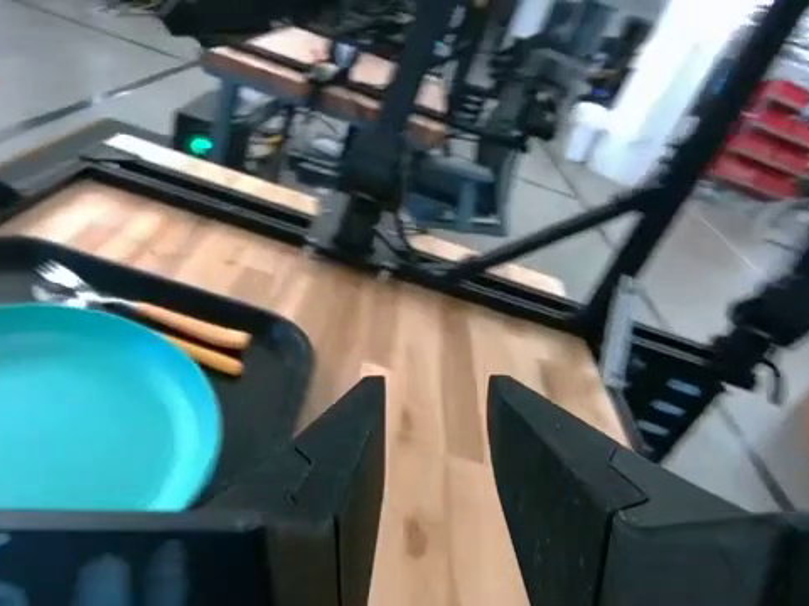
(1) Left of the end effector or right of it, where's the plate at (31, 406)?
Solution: left
